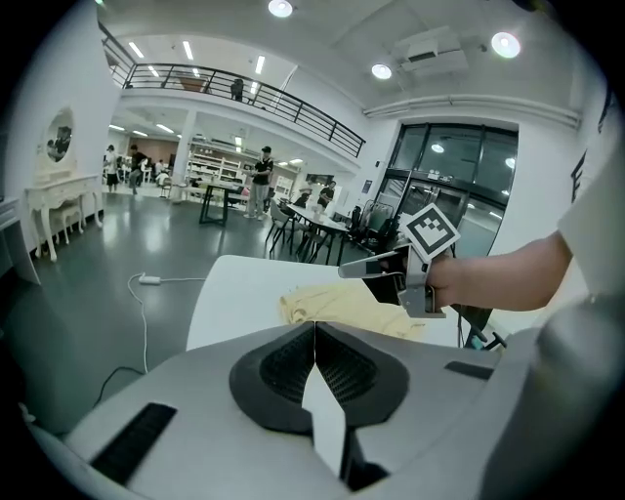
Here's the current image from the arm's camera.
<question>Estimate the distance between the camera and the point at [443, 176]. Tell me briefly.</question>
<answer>Looks like 2.76 meters.</answer>
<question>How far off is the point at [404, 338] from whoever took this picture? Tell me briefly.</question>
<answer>Close to 0.36 meters.</answer>
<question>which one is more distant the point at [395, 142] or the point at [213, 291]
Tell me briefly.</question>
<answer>The point at [395, 142] is further.</answer>
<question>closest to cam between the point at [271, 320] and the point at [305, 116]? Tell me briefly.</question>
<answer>The point at [271, 320], I think.</answer>
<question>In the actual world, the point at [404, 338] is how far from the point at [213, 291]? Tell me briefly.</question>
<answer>It comes to 0.54 meters.</answer>
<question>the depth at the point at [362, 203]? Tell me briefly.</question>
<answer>4.72 meters, roughly.</answer>
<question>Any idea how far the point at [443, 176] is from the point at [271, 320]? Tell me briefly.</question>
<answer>They're about 4.61 meters apart.</answer>
